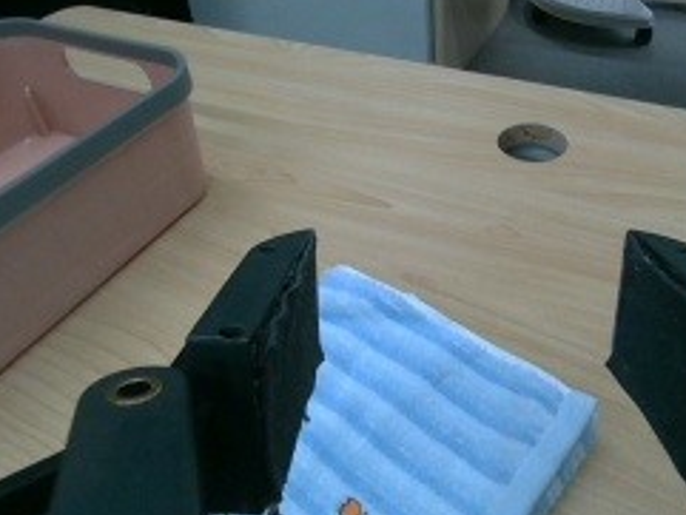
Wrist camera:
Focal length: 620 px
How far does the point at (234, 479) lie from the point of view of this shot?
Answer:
0.076 m.
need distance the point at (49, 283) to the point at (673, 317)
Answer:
0.318 m.
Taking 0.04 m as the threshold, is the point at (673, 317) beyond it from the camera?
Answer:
Yes.
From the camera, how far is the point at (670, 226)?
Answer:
0.347 m.
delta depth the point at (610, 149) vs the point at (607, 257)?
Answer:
0.073 m.
